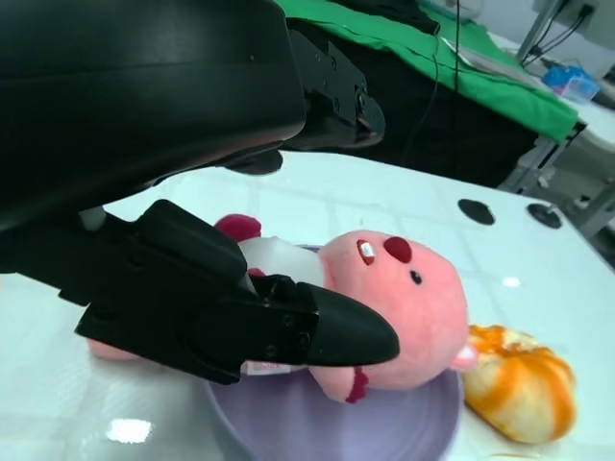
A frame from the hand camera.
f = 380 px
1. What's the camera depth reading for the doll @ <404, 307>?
22.3 centimetres.
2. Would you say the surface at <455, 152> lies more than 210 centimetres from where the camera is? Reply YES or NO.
NO
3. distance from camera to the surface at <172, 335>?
9.1 centimetres or so.
